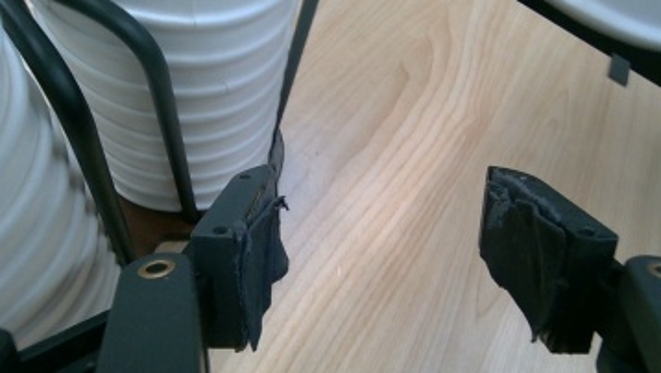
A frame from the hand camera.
Out of the spot at pixel (21, 28) and the spot at pixel (595, 161), which is closer in?
Answer: That would be the spot at pixel (21, 28).
Of the spot at pixel (159, 15) and the spot at pixel (632, 161), which is a longer way from the camera?
Answer: The spot at pixel (632, 161).
checking depth order, the spot at pixel (272, 154) or the spot at pixel (525, 211) nearer the camera?
Answer: Closer: the spot at pixel (525, 211)
Kindly provide the distance between the spot at pixel (525, 211) and the spot at pixel (632, 161).
Answer: It comes to 32.7 cm.
Let me check the distance from the spot at pixel (595, 161) to the spot at pixel (21, 28).
Answer: They're about 36.3 cm apart.
i need the depth for the spot at pixel (517, 180)
Answer: Its depth is about 9.0 cm.
